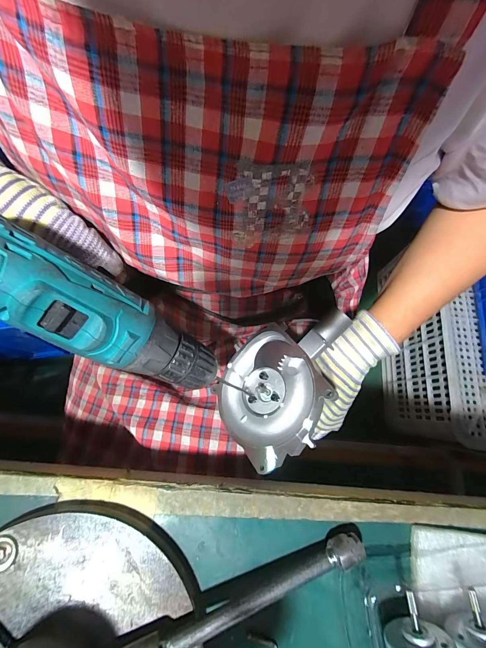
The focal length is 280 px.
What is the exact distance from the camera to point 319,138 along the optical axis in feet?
0.433

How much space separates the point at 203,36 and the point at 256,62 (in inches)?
0.94

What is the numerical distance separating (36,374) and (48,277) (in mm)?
937

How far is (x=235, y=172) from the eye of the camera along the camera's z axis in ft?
0.483

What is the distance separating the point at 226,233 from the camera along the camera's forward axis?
0.175 metres

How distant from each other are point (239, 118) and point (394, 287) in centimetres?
22.3

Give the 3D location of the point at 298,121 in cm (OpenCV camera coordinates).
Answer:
(2.5, -8.9, 12.5)

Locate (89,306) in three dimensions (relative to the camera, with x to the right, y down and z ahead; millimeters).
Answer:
(-86, -10, 161)

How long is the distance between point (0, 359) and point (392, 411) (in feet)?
4.226

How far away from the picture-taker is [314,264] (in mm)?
208

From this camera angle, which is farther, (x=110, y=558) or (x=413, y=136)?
(x=110, y=558)

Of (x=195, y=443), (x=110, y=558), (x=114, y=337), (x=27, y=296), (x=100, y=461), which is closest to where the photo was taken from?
(x=27, y=296)

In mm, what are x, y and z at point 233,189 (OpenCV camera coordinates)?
(-5, -72, 152)

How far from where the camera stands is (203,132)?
0.462 ft

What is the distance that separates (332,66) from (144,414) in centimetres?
31.6

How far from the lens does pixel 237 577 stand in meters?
0.212

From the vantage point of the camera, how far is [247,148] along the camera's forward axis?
139 millimetres

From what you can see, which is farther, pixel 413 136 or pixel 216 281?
pixel 216 281

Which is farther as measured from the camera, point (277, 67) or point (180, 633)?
point (180, 633)

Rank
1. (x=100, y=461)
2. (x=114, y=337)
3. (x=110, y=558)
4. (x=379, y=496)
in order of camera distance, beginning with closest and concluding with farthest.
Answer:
(x=114, y=337) → (x=110, y=558) → (x=379, y=496) → (x=100, y=461)

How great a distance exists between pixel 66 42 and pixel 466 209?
30.2 cm

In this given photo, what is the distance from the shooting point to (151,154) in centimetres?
14.8

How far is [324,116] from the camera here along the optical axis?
0.124 meters
